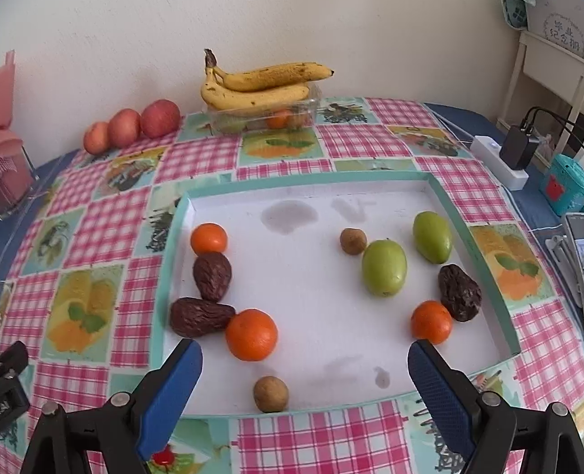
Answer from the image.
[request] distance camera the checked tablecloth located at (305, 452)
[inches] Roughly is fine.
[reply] 6
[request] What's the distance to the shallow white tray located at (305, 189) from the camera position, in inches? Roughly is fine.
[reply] 12
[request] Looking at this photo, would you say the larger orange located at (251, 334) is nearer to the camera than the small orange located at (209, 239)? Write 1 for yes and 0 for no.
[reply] 1
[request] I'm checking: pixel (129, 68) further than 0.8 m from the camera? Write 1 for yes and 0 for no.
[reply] 0
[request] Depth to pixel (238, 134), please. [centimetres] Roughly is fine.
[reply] 43
